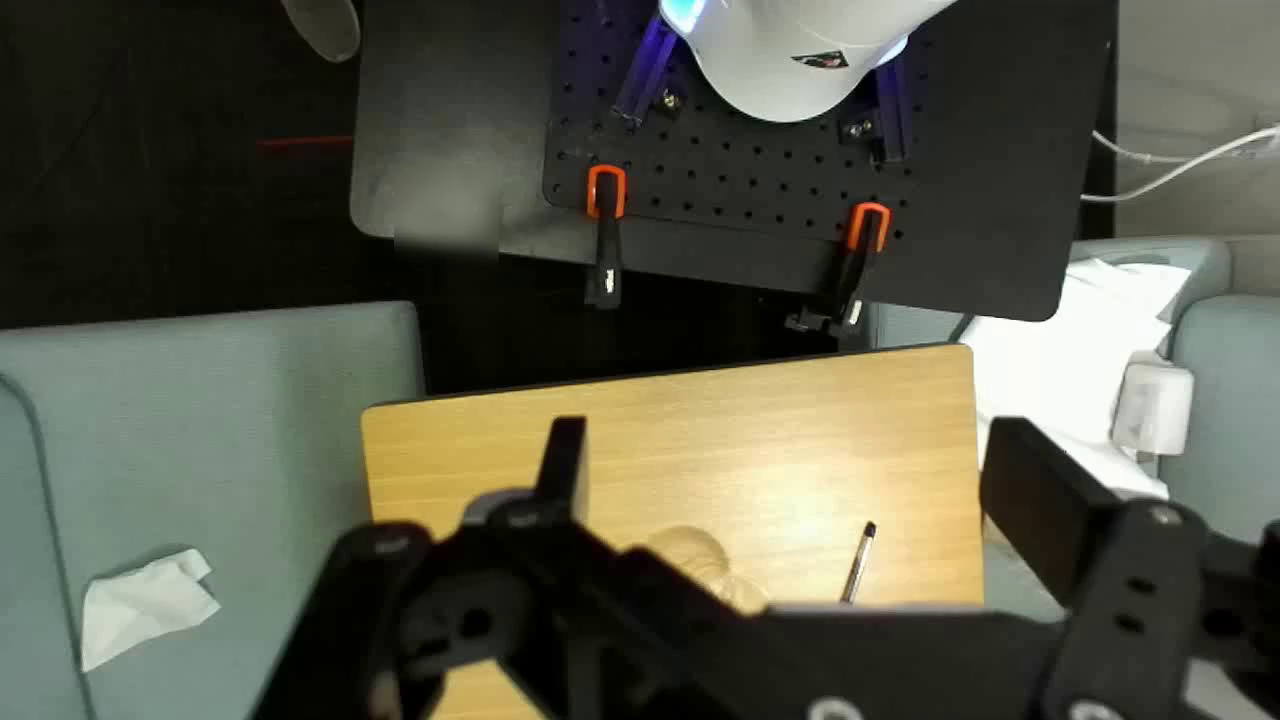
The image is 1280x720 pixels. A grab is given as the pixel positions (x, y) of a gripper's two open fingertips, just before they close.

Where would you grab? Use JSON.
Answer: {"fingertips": [[583, 224], [637, 227]]}

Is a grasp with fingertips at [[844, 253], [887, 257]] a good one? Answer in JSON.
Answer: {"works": true}

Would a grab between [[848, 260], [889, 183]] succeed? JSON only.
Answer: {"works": false, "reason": "slips"}

